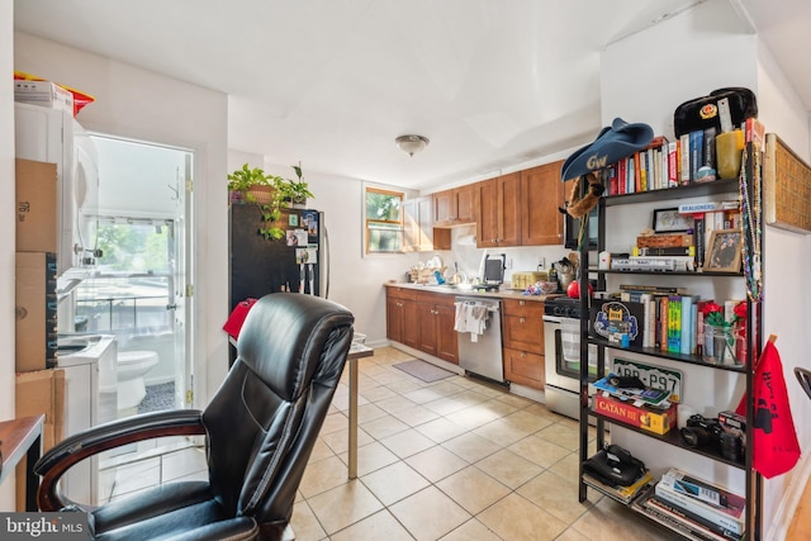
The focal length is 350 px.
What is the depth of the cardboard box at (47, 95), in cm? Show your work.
Edge pixels: (13, 87), (73, 101)
Real span ≈ 26.2 cm
Span in the image = √((73 - 13)² + (101 - 87)²) = 62 px
Depth = focal length × real span / span in the image = 350 × 26.2 / 62 = 147.9 cm
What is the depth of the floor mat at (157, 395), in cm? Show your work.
Edge pixels: (138, 406), (175, 406)
Real span ≈ 34.1 cm
Span in the image = 175 - 138 = 37 px
Depth = focal length × real span / span in the image = 350 × 34.1 / 37 = 322.6 cm
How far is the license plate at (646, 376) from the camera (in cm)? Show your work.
Edge pixels: (612, 358), (682, 390)
Real span ≈ 38.9 cm
Span in the image = √((682 - 612)² + (390 - 358)²) = 77 px
Depth = focal length × real span / span in the image = 350 × 38.9 / 77 = 176.8 cm
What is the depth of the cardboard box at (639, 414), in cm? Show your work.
Edge pixels: (592, 408), (676, 422)
Real span ≈ 40.2 cm
Span in the image = √((676 - 592)² + (422 - 408)²) = 85 px
Depth = focal length × real span / span in the image = 350 × 40.2 / 85 = 165.5 cm
